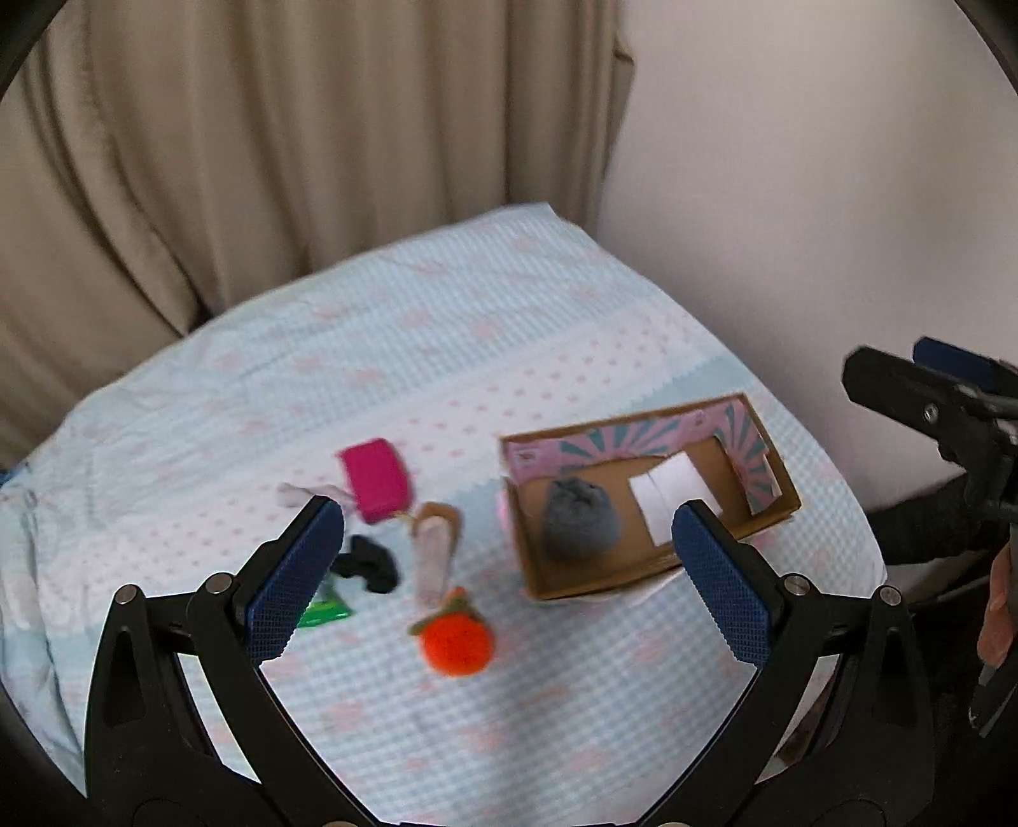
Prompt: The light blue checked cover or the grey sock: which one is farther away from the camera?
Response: the light blue checked cover

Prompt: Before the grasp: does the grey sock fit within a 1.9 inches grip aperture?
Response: no

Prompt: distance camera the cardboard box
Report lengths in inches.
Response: about 16.5 inches

